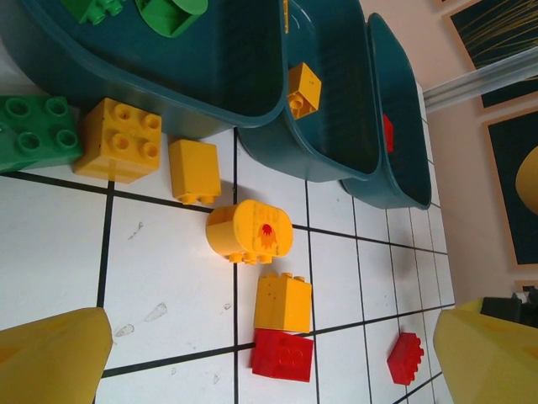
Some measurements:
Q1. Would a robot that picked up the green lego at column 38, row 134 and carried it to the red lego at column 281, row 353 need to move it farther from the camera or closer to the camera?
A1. Farther

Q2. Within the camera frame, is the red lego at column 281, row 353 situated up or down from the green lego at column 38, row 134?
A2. Down

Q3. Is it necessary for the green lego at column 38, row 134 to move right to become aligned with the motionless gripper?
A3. Yes

